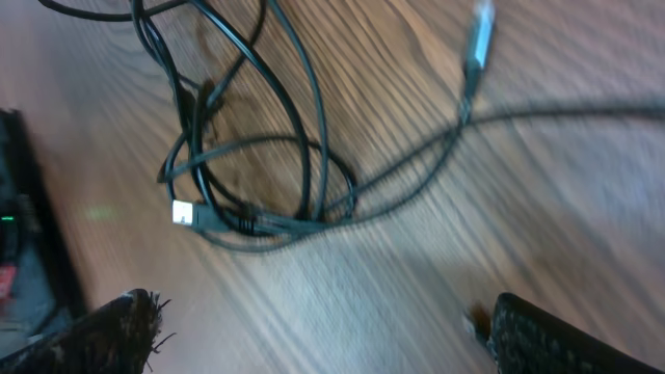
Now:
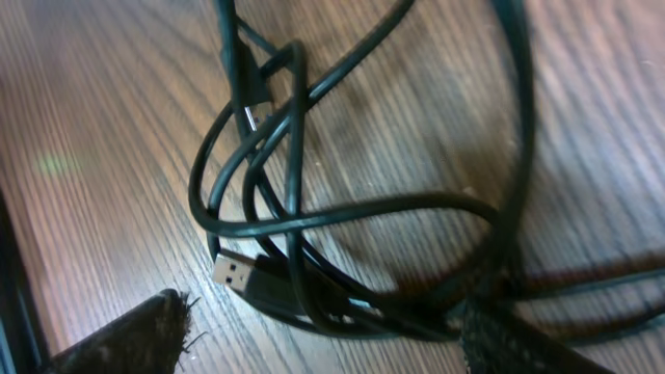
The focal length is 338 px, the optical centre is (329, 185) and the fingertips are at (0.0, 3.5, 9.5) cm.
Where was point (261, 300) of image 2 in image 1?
[206, 229]
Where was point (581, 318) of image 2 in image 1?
[390, 196]
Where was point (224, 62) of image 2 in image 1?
[174, 102]
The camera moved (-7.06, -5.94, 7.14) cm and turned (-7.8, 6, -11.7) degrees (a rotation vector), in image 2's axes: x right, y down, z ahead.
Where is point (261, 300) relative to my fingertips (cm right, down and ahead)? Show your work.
Same point in image 1: (206, 229)
Lens distortion: small
Corrected for the turn = (206, 229) rotated by (7.8, -6, 11.7) degrees = (163, 153)
Parallax in y = 153 - 300 = -147 px
Pixels from centre = 153 - 185 = -32 px
Depth = (focal length · move down - pixels from centre · move ahead) / parallax = (338 · (-5.94) - (-32) · 7.14) / (-147) = (-2007.72 - (-228.48)) / (-147) = -1779.24 / (-147) = 12.1 cm
Right of the camera = (x - centre x) · depth / focal length = (261 - 329) · 12.1 / 338 = -2.4 cm
Down from the camera = (y - centre y) · depth / focal length = (300 - 185) · 12.1 / 338 = 4.1 cm
From the fingertips = (right, down, depth) - fingertips = (-2.4, 4.1, 12.1) - (0.0, 3.5, 9.5) = (-2.4, 0.6, 2.6) cm
Between the fingers? no
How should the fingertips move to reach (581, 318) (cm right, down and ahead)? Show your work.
Same point in image 1: (390, 196)
Lens distortion: small
Corrected for the turn = (390, 196) rotated by (7.8, -6, 11.7) degrees = (356, 159)
Parallax in x = 356 - 581 = -225 px
Pixels from centre = 356 - 329 = 27 px
Depth = (focal length · move right - pixels from centre · move ahead) / parallax = (338 · (-7.06) - 27 · 7.14) / (-225) = (-2386.28 - 192.78) / (-225) = -2579.06 / (-225) = 11.5 cm
Right of the camera = (x - centre x) · depth / focal length = (581 - 329) · 11.5 / 338 = 8.6 cm
Down from the camera = (y - centre y) · depth / focal length = (318 - 185) · 11.5 / 338 = 4.5 cm
From the fingertips = (right, down, depth) - fingertips = (8.6, 4.5, 11.5) - (0.0, 3.5, 9.5) = (8.6, 1.0, 2.0) cm
Between the fingers? no
